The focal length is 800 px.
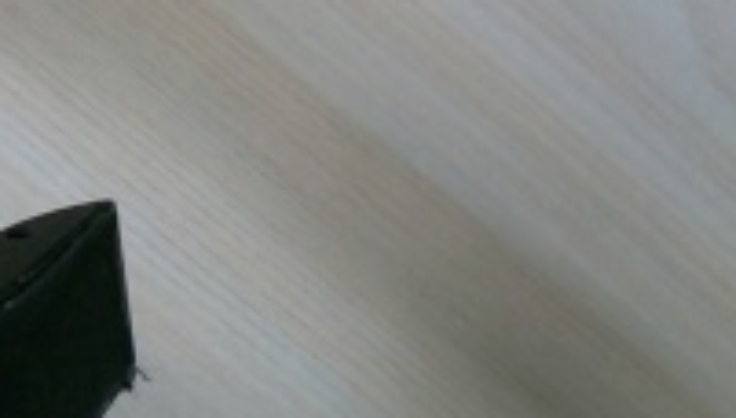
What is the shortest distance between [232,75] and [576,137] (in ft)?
0.241

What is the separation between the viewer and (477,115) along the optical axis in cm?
16.4

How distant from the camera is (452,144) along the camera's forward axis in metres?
0.165

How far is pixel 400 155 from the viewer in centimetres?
16.6

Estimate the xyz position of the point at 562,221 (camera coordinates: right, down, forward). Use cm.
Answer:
(4.0, 0.3, 16.1)

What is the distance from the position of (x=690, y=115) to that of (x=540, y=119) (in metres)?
0.031

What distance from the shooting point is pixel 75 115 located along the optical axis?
0.573 feet

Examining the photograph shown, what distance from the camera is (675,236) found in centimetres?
15.9

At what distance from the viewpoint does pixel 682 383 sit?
0.158 m

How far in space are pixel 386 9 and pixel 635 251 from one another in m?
0.072

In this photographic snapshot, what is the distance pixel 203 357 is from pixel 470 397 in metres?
0.056

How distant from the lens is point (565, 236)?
0.161 m

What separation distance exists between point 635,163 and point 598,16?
32 millimetres

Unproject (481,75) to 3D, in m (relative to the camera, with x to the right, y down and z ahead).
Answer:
(0.024, -0.028, 0.164)

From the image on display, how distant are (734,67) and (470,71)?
55 mm

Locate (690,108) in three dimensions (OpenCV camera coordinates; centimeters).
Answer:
(6.7, -2.1, 15.9)

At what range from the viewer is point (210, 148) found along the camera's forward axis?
17.1 centimetres

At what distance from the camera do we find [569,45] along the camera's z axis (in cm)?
16.2
